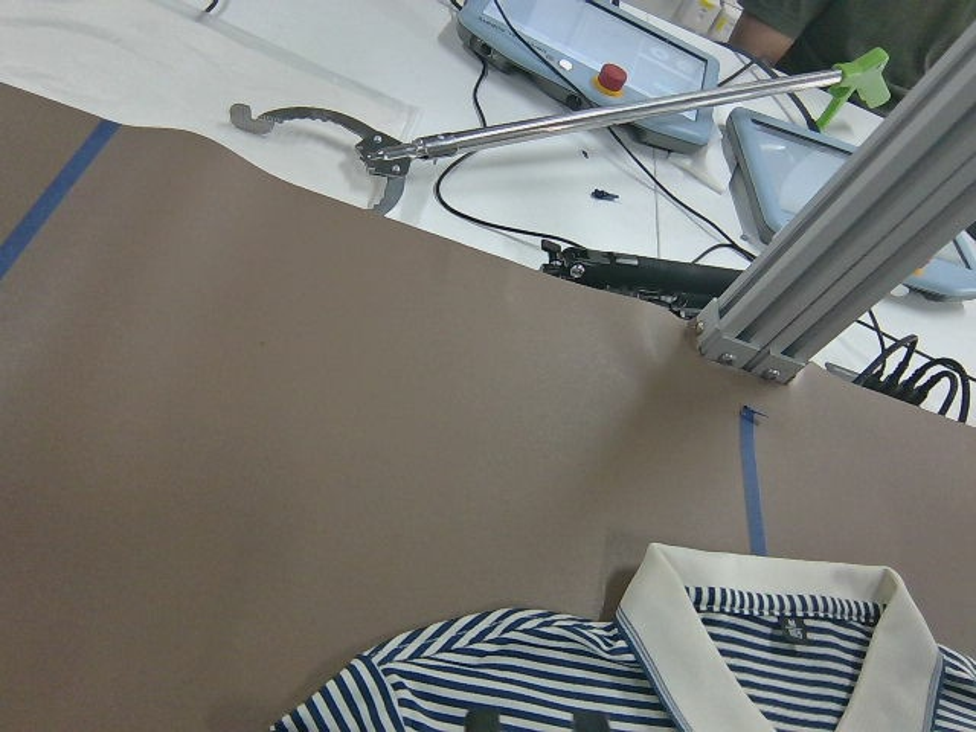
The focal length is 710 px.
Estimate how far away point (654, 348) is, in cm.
44.1
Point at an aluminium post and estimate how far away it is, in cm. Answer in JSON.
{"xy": [824, 260], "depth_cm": 37.7}
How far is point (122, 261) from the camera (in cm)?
34.7
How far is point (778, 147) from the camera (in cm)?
83.6
